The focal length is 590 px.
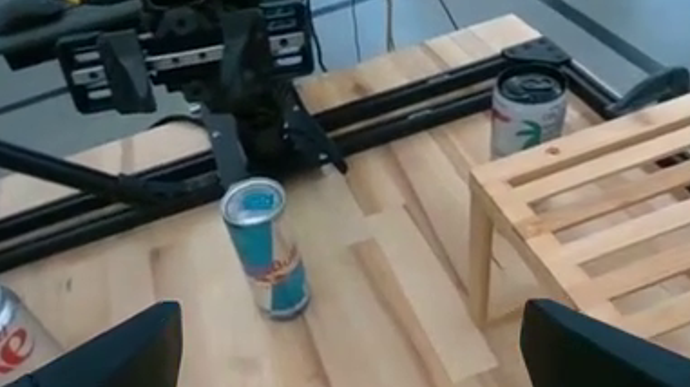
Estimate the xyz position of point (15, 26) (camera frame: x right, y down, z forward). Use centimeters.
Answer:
(-54.7, -27.8, 94.6)

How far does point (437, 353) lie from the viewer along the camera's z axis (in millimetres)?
492

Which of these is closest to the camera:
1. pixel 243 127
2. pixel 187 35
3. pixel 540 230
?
pixel 540 230

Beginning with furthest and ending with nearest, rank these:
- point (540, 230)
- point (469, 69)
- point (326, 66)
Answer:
point (326, 66)
point (469, 69)
point (540, 230)

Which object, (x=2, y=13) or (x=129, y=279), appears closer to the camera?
(x=129, y=279)

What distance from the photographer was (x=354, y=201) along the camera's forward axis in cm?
63.9

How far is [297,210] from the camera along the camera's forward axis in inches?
25.15

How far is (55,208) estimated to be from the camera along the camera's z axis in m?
0.67

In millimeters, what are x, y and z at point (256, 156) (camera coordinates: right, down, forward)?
(-102, -42, 667)

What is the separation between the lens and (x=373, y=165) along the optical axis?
0.68 metres

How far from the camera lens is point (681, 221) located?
1.139 feet

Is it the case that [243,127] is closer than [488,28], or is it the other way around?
[243,127]

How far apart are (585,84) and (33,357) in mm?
641

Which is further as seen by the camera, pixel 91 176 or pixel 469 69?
pixel 469 69

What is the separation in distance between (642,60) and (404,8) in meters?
1.04

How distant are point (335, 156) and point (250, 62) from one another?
25.6 centimetres

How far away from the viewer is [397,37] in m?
2.59

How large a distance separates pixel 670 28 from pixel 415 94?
200.9cm

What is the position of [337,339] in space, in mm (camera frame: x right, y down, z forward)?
(-7, 129, 515)

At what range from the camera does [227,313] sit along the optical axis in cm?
55.0

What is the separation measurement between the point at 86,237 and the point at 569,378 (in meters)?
0.64

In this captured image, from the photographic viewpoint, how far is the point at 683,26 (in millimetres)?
2318

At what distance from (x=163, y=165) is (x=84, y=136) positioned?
6.116 feet
